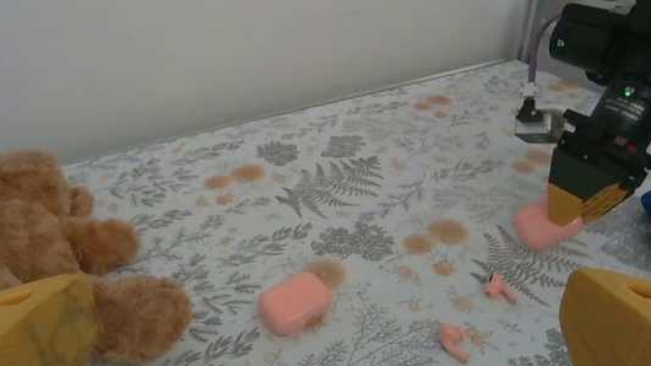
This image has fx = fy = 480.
(1) How far is the pink charging case seen at (291, 303) laterally from where the fingertips are? (Unit: centimetres)
Solution: left: 2.6 cm
(2) What's the left-right separation from the fingertips to the brown teddy bear seen at (10, 224)? (Unit: centimetres)
Solution: left: 26.3 cm
(3) How far must the jaws travel forward to reach the level of the earbud seen at (451, 334)? (Unit: centimetres)
Solution: about 20.7 cm
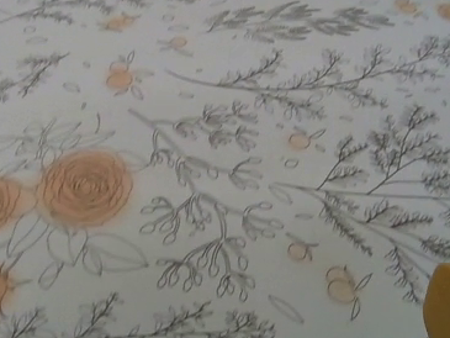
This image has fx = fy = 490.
(4) How far must the jaws travel forward to reach the level of the flowery cloth seen at (180, 144)? (Unit: centimetres)
Solution: about 12.3 cm
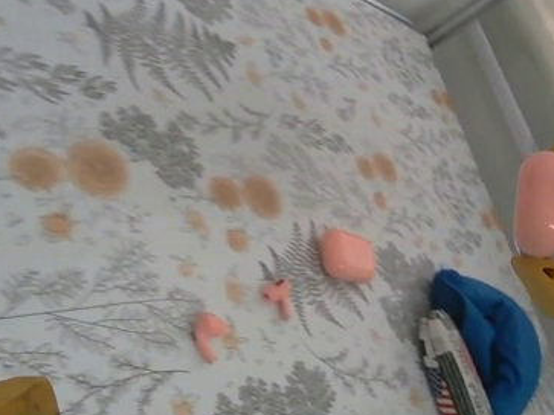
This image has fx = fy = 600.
(5) How far must the jaws travel forward to reach the level of the pink case seen at (345, 252)? (Unit: centimetres)
Solution: about 37.3 cm
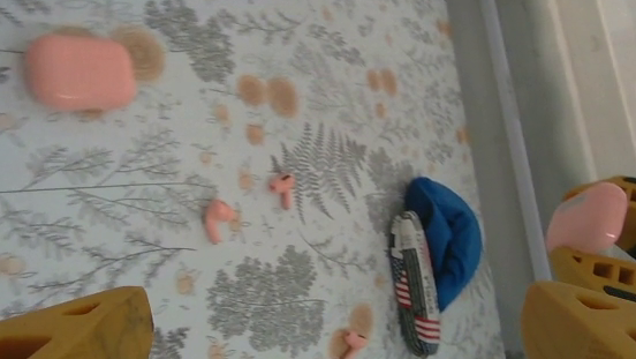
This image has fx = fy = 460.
(6) How far must the jaws travel forward to reach the level of the small salmon-pink earbud seen at (220, 211)? (Unit: centimetres)
Solution: about 20.9 cm
